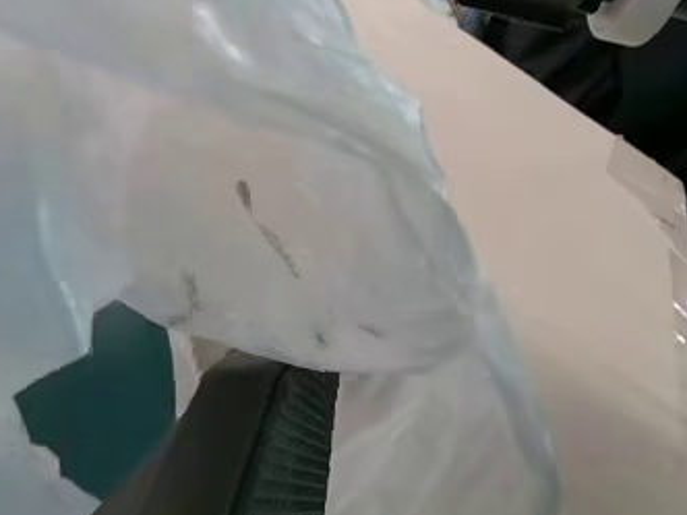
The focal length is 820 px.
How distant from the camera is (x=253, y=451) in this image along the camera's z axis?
2.65 inches

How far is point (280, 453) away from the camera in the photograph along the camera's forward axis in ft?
0.233

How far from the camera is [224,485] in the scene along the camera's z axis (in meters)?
0.065

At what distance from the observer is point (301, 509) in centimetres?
7.7

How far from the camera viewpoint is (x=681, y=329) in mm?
351

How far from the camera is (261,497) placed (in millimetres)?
66
